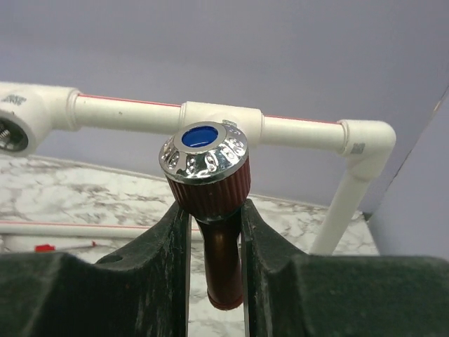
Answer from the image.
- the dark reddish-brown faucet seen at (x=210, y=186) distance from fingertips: 1.7 inches
